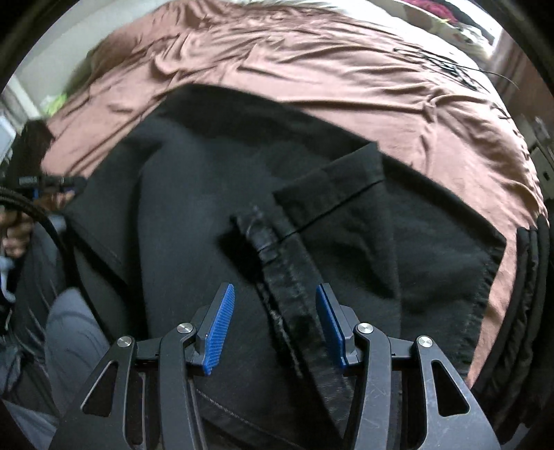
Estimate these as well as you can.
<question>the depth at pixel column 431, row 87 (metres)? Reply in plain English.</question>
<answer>The camera is separated from pixel column 431, row 87 by 0.26 metres.</answer>
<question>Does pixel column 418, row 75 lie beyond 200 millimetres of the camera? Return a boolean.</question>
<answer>True</answer>
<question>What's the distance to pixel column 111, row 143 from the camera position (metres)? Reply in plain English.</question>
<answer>From the viewpoint of this photo, pixel column 111, row 143 is 0.26 metres away.</answer>
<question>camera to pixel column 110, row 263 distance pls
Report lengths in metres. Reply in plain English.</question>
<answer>Seen from the camera, pixel column 110, row 263 lies at a depth of 0.16 metres.</answer>
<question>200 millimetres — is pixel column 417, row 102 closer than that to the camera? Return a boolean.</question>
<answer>False</answer>
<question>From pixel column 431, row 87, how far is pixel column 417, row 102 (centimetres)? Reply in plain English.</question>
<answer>Straight-line distance, pixel column 431, row 87 to pixel column 417, row 102: 10 centimetres.</answer>
